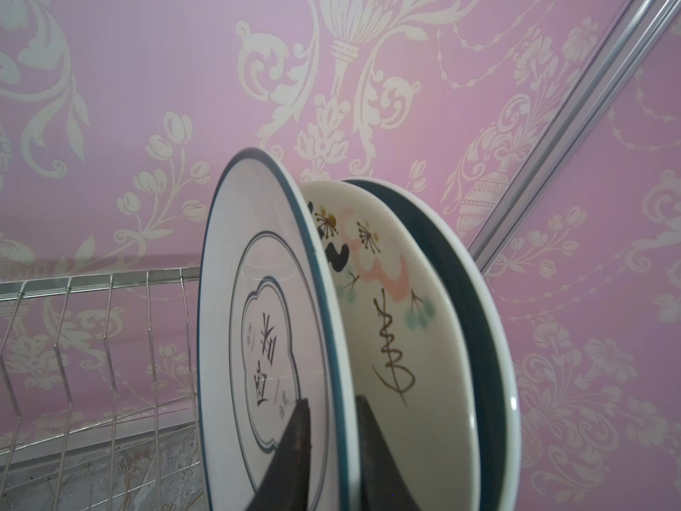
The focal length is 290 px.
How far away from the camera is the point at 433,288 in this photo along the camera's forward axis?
0.10 metres

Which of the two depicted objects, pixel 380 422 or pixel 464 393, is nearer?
pixel 464 393

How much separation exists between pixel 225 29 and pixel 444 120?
0.782 ft

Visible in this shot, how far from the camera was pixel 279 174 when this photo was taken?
9.7 cm

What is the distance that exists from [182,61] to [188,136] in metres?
0.05

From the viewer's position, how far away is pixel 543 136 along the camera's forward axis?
403mm

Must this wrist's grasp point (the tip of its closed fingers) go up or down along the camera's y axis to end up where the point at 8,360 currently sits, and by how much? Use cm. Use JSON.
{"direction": "down", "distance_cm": 5.7}

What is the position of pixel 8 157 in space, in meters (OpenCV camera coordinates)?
(-0.249, -0.068, 0.203)

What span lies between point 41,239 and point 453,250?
1.106 ft

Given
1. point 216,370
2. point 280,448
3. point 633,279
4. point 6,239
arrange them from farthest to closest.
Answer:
1. point 633,279
2. point 6,239
3. point 216,370
4. point 280,448

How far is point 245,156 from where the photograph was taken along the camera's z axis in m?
0.13

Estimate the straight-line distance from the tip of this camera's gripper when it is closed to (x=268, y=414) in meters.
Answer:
0.07

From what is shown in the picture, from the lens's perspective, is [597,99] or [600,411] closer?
[597,99]

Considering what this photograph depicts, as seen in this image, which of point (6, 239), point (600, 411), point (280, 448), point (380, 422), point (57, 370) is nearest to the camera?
point (280, 448)

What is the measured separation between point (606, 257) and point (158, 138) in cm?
51.3

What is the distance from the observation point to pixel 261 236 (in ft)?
0.47

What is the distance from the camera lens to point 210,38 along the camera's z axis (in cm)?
20.7

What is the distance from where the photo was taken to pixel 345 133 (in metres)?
0.29

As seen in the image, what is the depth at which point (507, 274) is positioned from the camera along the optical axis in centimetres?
48.0

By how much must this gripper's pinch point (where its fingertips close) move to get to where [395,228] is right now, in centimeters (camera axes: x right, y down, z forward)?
(2.6, -5.8, 1.6)

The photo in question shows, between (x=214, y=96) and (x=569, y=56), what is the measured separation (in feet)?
1.30

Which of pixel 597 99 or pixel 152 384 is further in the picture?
pixel 152 384

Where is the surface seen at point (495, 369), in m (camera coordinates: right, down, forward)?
(0.050, 0.035, 0.097)

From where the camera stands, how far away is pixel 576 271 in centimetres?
39.9

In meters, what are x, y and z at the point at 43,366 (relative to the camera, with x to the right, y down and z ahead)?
(-0.343, 0.120, 0.320)

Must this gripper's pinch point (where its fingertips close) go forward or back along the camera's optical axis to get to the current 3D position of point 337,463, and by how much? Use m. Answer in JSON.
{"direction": "back", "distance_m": 0.031}

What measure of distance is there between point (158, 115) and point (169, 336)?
0.26 metres
